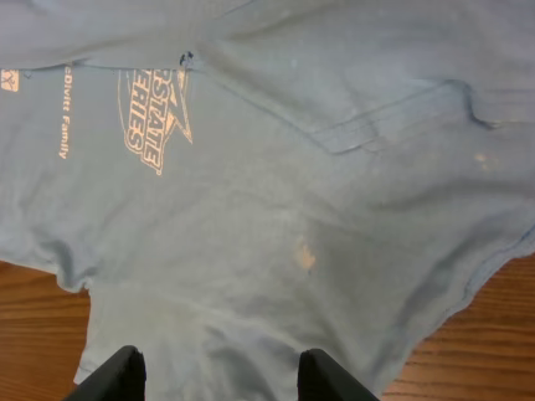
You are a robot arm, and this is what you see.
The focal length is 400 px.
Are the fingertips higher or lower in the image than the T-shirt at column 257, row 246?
Lower.

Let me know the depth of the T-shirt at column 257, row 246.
27.4 centimeters.

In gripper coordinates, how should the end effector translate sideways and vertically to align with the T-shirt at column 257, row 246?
Right: 2.4 centimeters, down: 5.8 centimeters.

